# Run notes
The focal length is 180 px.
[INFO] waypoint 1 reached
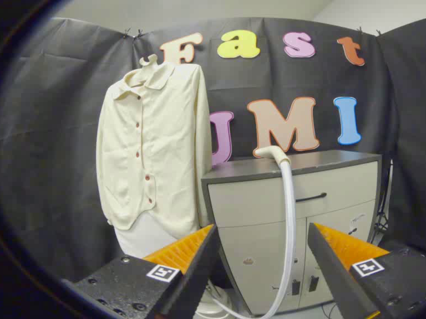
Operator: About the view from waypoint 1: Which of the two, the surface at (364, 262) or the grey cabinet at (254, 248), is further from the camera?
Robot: grey cabinet at (254, 248)
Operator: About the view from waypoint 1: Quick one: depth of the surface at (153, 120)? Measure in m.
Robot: 0.518
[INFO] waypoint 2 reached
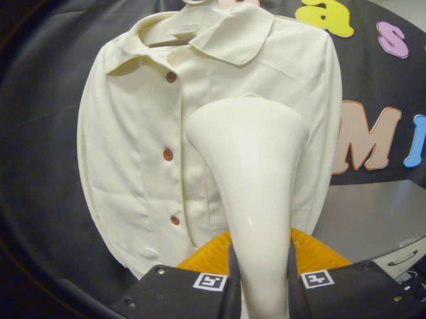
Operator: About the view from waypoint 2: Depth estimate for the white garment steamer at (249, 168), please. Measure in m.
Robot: 0.112
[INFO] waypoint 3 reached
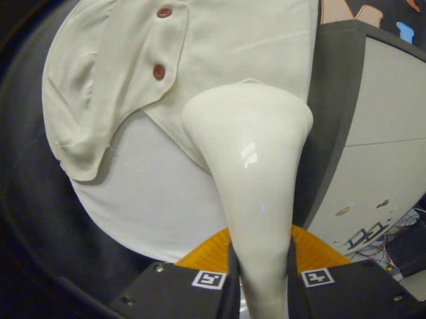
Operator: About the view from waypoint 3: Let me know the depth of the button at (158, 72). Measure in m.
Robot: 0.141
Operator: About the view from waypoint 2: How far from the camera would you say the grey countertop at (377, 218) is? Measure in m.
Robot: 0.259
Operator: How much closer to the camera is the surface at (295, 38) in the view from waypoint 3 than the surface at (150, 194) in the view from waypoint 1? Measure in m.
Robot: 0.390
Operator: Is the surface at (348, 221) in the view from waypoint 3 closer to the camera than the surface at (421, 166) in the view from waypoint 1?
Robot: Yes.
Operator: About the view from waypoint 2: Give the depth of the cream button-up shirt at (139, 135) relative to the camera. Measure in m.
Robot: 0.220
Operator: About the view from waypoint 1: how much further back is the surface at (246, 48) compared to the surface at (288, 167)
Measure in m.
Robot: 0.392
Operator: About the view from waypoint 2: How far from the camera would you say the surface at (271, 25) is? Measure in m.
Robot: 0.161
